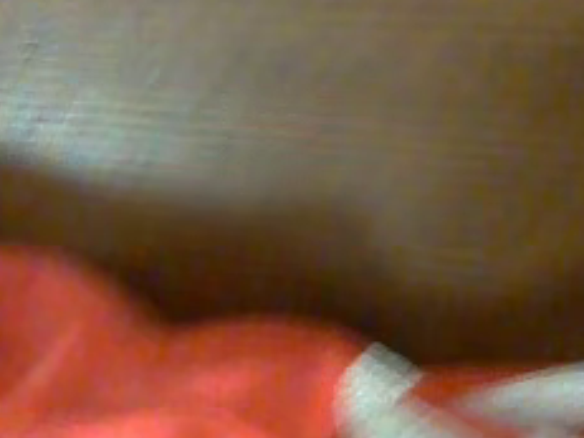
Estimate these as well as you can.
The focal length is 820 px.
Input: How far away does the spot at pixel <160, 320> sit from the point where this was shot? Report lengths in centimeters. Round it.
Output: The camera is 12 centimeters from the spot at pixel <160, 320>.
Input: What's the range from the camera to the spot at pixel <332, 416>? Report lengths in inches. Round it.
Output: It's roughly 4 inches from the lens.
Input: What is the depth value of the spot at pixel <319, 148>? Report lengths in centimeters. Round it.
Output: I'd estimate 10 centimeters.
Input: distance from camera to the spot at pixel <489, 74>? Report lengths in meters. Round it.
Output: 0.09 meters from the camera.
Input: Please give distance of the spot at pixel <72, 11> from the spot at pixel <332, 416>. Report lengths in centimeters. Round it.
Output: That's roughly 6 centimeters.
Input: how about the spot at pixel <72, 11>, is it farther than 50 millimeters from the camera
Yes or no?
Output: yes
